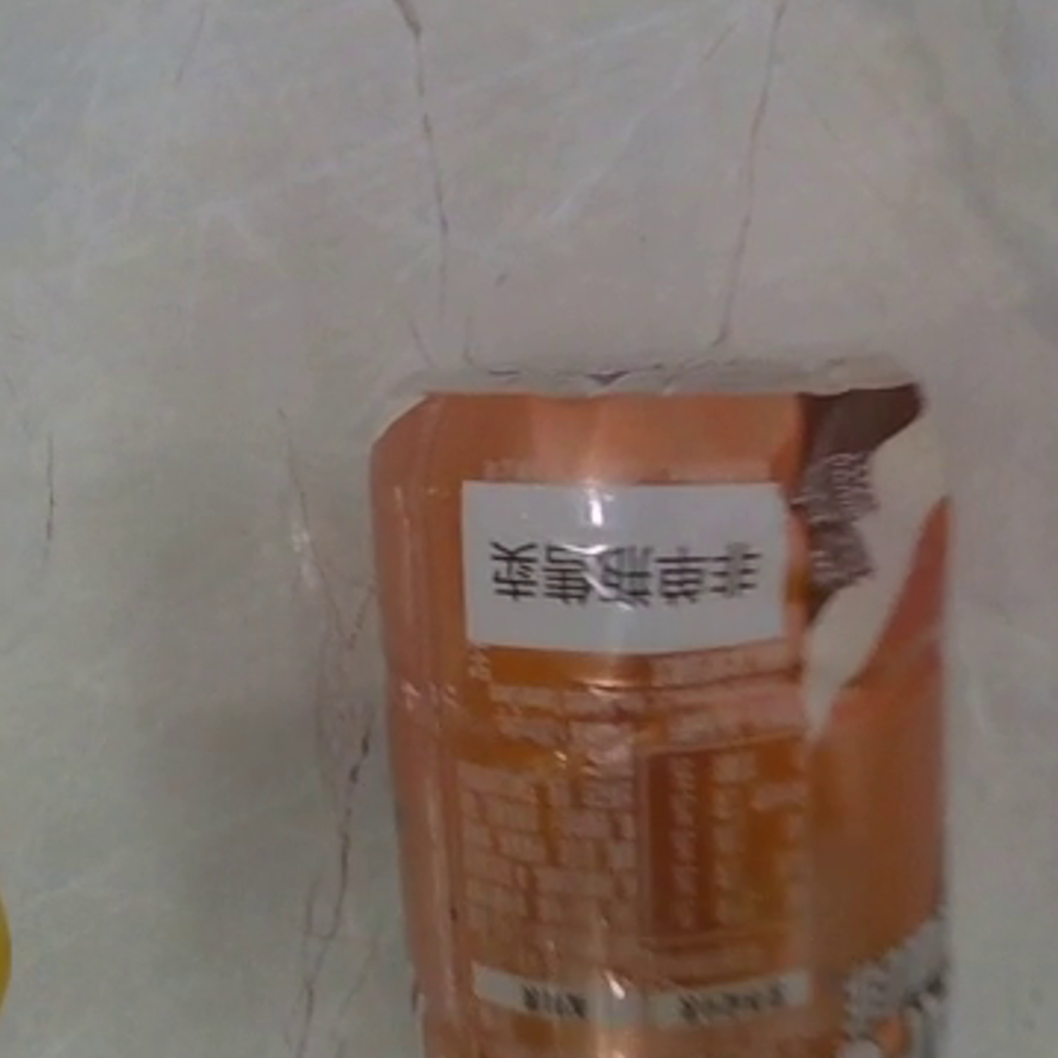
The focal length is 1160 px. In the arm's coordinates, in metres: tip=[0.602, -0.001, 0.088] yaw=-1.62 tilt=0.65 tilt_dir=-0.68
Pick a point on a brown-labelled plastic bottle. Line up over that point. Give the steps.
Brown-labelled plastic bottle: pixel (652, 797)
Where the gripper would land: (540, 888)
Offset right in the image ~ 0.008 m
Offset up in the image ~ 0.008 m
Image right, in the arm's axes = (cos(yaw), sin(yaw)) = (cos(-1.62), sin(-1.62)) = (-0.049, -0.999)
Image up, in the arm's axes = (-sin(yaw), cos(yaw)) = (0.999, -0.049)
Move = offset right * image right + offset up * image up = 0.008 * (-0.049, -0.999) + 0.008 * (0.999, -0.049) = (0.008, -0.008) m
New position = tip + move = (0.602, -0.001) + (0.008, -0.008) = (0.610, -0.009) m
Length of the move = sqrt(0.008**2 + (-0.008)**2) = 0.011 m
Already lined up (within 0.02 m)? 0.011 < 0.02, so yes
